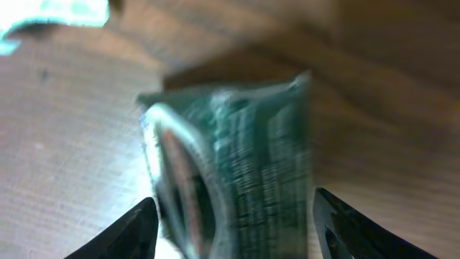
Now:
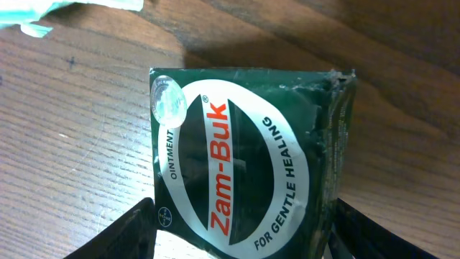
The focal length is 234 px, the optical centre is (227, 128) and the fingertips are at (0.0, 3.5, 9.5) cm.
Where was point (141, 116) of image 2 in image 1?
[116, 124]
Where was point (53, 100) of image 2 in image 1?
[28, 111]
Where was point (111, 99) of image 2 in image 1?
[85, 109]
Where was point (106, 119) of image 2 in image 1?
[82, 128]
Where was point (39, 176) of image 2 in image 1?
[18, 186]
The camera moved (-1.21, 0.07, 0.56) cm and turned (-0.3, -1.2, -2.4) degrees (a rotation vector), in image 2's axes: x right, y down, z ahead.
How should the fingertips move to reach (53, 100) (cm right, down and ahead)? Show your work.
Same point in image 1: (28, 111)
Lens distortion: small
Without the rotation = (28, 111) rotated by (0.3, 1.2, 2.4) degrees = (37, 102)
Disparity in x = 37 − 53 = -16 px
Pixels from centre = 37 − 227 = -190 px
Depth = (focal length × move right − pixels from centre × move ahead) ÷ disparity = (234 × (-1.21) − (-190) × 0.56) ÷ (-16) = (-283.14 − (-106.4)) ÷ (-16) = -176.74 ÷ (-16) = 11.0 cm
Right of the camera = (x − centre x) × depth ÷ focal length = (53 − 227) × 11.0 ÷ 234 = -8.2 cm
Down from the camera = (y − centre y) × depth ÷ focal length = (100 − 128) × 11.0 ÷ 234 = -1.3 cm
From the fingertips = (right, down, depth) − fingertips = (-8.2, -1.3, 11.0) − (0.0, 3.5, 9.5) = (-8.2, -4.8, 1.5) cm
Between the fingers? no
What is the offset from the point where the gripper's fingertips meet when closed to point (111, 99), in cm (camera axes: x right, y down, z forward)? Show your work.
Same point in image 1: (85, 109)
Lens distortion: small
Without the rotation = (85, 109) rotated by (0.3, 1.2, 2.4) degrees = (92, 102)
Disparity in x = 92 − 111 = -19 px
Pixels from centre = 92 − 227 = -135 px
Depth = (focal length × move right − pixels from centre × move ahead) ÷ disparity = (234 × (-1.21) − (-135) × 0.56) ÷ (-19) = (-283.14 − (-75.6)) ÷ (-19) = -207.54 ÷ (-19) = 10.9 cm
Right of the camera = (x − centre x) × depth ÷ focal length = (111 − 227) × 10.9 ÷ 234 = -5.4 cm
Down from the camera = (y − centre y) × depth ÷ focal length = (99 − 128) × 10.9 ÷ 234 = -1.4 cm
From the fingertips = (right, down, depth) − fingertips = (-5.4, -1.4, 10.9) − (0.0, 3.5, 9.5) = (-5.4, -4.9, 1.4) cm
Between the fingers? no
